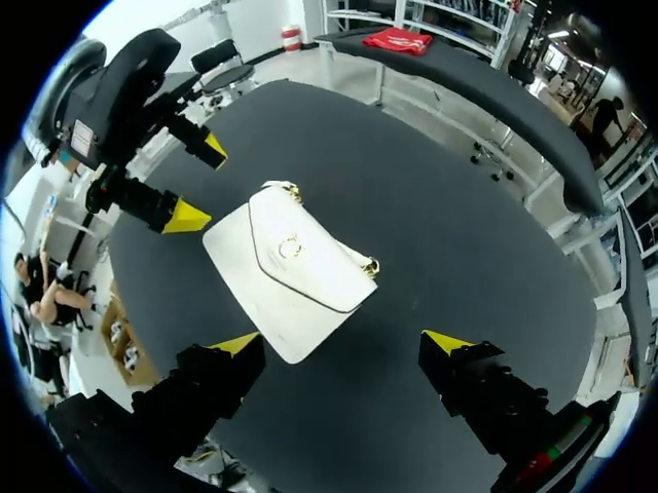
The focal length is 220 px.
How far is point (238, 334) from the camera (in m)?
0.266
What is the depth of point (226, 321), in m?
0.271
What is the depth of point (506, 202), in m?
0.334
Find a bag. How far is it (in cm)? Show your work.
Pixel: (292, 267)
Opposite edges: (241, 307), (327, 231)
Size in pixels = √((327 − 241)² + (307 − 231)²) = 115 px
Actual size ≈ 13.2 cm
Distance = focal length × actual size ÷ size in pixels = 220 × 13.2 ÷ 115 = 25.3 cm
